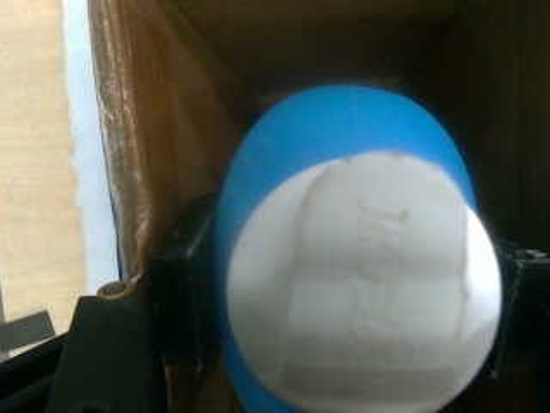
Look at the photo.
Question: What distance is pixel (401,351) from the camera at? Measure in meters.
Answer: 0.060 m

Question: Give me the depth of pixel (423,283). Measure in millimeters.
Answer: 60 mm

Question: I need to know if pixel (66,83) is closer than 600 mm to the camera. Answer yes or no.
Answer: Yes

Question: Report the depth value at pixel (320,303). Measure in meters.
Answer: 0.061 m

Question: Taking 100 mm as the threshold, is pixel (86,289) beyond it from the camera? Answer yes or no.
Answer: Yes

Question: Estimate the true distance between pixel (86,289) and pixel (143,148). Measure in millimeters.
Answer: 242 mm

